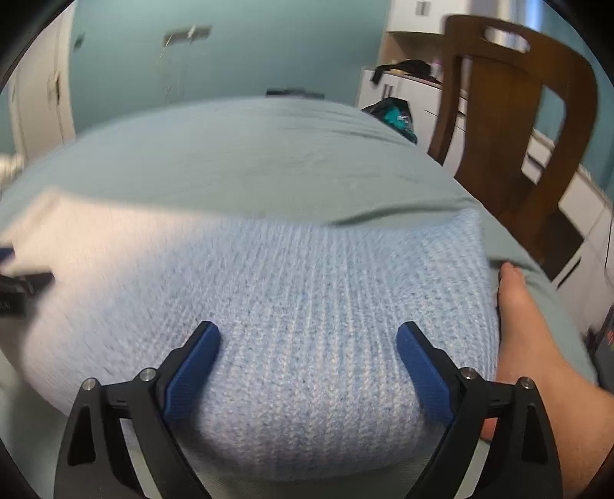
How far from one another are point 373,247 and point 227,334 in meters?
0.126

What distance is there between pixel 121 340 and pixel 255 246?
0.377 feet

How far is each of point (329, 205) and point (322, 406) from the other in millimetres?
210

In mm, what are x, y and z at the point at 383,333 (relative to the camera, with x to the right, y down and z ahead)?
(43, 40, 122)

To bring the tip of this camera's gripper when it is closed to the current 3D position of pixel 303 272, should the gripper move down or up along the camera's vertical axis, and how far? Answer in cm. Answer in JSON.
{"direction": "up", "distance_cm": 2.9}

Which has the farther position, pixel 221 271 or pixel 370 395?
pixel 221 271

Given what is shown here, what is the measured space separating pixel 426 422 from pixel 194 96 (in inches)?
76.93

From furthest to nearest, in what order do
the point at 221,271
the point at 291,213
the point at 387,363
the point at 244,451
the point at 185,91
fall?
the point at 185,91 > the point at 291,213 > the point at 221,271 > the point at 387,363 > the point at 244,451

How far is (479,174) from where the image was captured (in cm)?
44.1

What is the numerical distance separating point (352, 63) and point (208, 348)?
2.070 m

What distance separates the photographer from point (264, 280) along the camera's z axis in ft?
0.489

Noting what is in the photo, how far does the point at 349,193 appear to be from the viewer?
285 millimetres

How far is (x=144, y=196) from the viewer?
0.730 ft

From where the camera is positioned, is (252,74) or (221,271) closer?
(221,271)

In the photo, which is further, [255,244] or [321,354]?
[255,244]

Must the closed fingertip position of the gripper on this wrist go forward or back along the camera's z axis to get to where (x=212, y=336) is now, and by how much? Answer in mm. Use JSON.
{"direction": "back", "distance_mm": 27}

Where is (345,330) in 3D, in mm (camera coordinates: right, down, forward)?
(22, 37, 123)

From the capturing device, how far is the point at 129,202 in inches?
8.36

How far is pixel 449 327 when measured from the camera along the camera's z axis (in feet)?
0.402

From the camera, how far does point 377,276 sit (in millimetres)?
159

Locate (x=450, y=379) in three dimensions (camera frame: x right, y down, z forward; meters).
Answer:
(0.050, 0.041, 0.063)

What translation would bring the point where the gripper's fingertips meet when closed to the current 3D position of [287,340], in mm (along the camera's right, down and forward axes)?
(-11, 4, -12)

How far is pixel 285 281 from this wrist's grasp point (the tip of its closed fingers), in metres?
0.034

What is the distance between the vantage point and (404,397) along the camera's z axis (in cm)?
8.9

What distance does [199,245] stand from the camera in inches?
6.51

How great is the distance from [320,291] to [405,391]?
0.259 feet

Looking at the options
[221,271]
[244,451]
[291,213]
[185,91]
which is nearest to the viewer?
[244,451]
